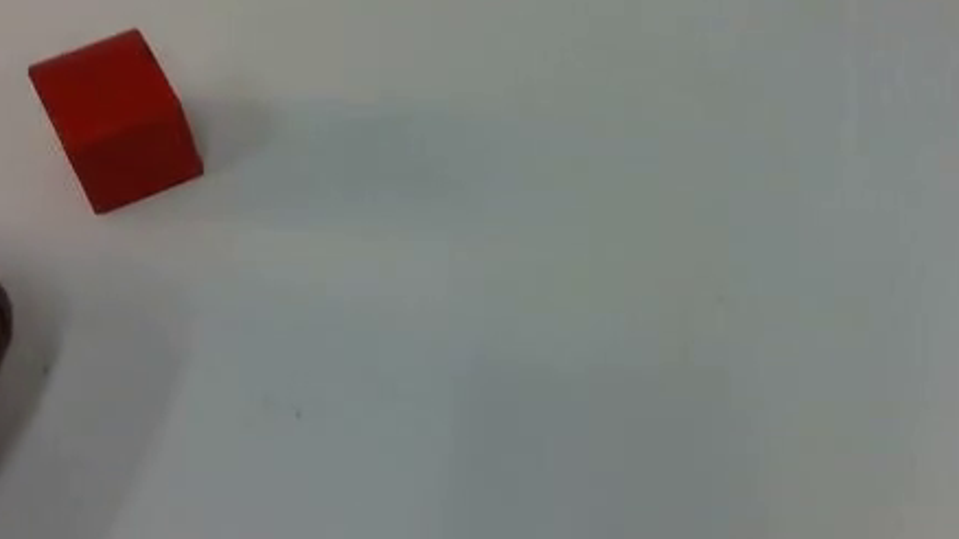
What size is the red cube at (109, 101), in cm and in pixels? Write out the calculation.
Real span ≈ 6.6 cm
Edges: (84, 46), (153, 193)
Span in pixels = √((153 - 84)² + (193 - 46)²) = 162 px
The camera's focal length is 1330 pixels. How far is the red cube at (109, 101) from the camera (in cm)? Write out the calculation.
Depth = focal length × real span / span in pixels = 1330 × 6.6 / 162 = 54.2 cm
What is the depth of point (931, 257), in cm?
57.1
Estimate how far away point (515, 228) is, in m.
0.575
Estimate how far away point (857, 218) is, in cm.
58.1
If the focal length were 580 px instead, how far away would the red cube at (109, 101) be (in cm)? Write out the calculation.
Depth = focal length × real span / span in pixels = 580 × 6.6 / 162 = 23.6 cm
